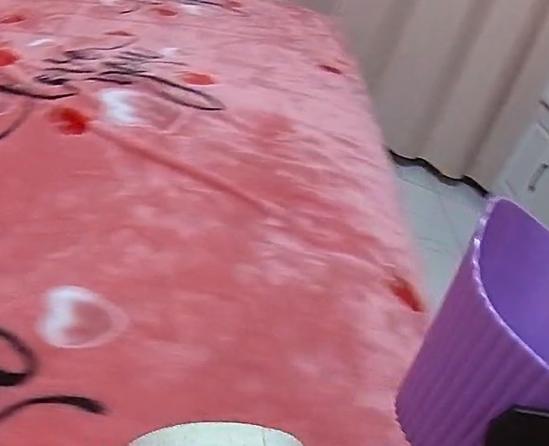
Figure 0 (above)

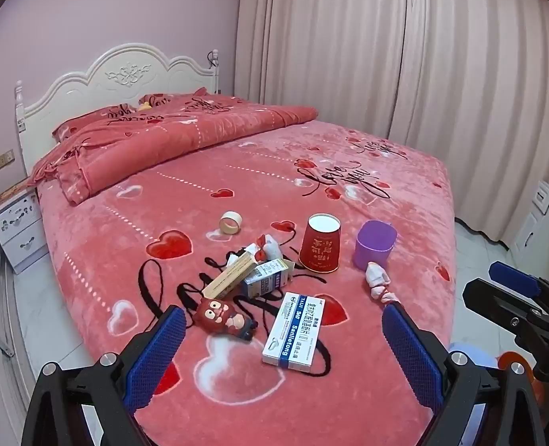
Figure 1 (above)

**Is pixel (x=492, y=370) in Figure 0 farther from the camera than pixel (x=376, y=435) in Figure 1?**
No

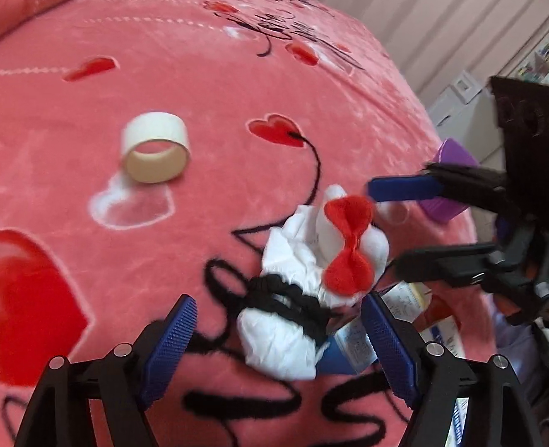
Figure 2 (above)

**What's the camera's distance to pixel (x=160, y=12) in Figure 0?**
959 mm

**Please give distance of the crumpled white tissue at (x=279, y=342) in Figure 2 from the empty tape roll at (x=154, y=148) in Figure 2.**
143 mm

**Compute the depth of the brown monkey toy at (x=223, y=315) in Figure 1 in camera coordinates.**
279 mm

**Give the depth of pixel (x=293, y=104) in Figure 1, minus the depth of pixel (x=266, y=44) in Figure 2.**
1711 mm

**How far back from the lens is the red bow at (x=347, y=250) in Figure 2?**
112 mm

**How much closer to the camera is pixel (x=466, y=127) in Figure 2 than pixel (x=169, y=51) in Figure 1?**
261 mm

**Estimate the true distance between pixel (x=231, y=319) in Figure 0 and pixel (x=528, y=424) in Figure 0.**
230 mm

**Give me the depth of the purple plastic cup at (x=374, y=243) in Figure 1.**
399 mm

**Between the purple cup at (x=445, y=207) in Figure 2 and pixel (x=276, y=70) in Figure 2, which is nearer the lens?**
The purple cup at (x=445, y=207) in Figure 2

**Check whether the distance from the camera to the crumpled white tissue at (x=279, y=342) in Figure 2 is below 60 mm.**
No

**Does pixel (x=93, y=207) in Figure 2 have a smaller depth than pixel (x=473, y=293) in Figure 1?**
No

